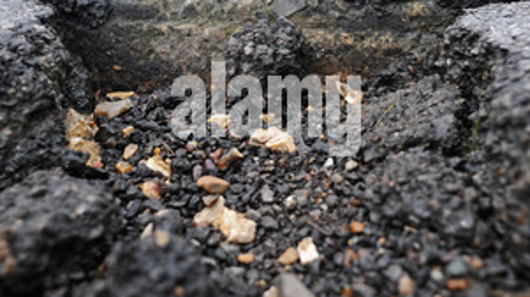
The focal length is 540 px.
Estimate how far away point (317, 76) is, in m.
0.304
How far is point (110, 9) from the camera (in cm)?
29.8
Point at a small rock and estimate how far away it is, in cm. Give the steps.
Pixel: (228, 222)
Endpoints: (203, 210), (254, 238)
Size in pixels = sqrt((254 - 203)**2 + (238 - 210)**2) = 58 px
Physical size ~ 2.5 cm
Distance = focal length * physical size / size in pixels = 540 * 2.5 / 58 = 23.3 cm
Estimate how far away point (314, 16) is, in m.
0.301
